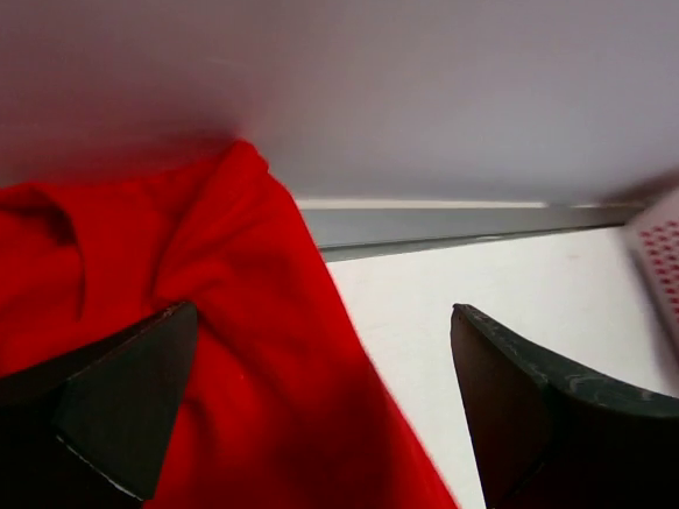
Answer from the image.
### Verify: the spot at pixel (269,360) has smaller depth from the camera than the spot at pixel (598,417).
A. No
B. Yes
A. No

### How far is the spot at pixel (313,341) to the spot at pixel (269,360)?
1.7 centimetres

### Compute the norm of the vector from the spot at pixel (305,362) to the spot at pixel (598,417).
A. 24.4 centimetres
B. 11.4 centimetres
C. 16.7 centimetres
D. 7.8 centimetres
B. 11.4 centimetres

### how much further is the spot at pixel (305,362) than the spot at pixel (183,340) from the cam
A. 1.3 centimetres
B. 2.6 centimetres
B. 2.6 centimetres

### Say the depth of the spot at pixel (313,341).
A. 36.6 centimetres
B. 16.7 centimetres
B. 16.7 centimetres

### distance the spot at pixel (289,389) and the spot at pixel (226,444)
A. 1.4 centimetres
B. 2.8 centimetres
C. 0.7 centimetres
B. 2.8 centimetres

